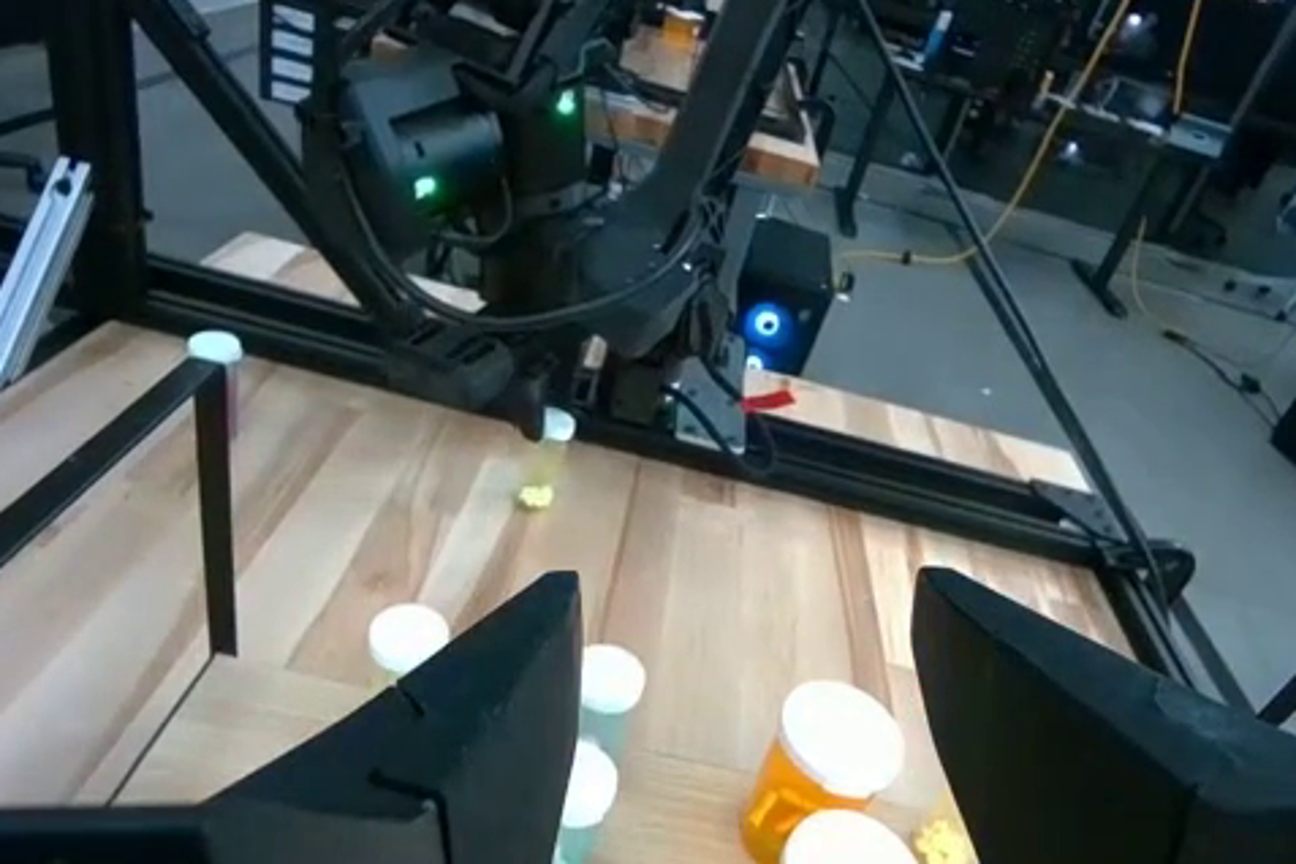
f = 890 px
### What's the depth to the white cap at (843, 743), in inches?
12.1

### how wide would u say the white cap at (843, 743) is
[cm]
4.5

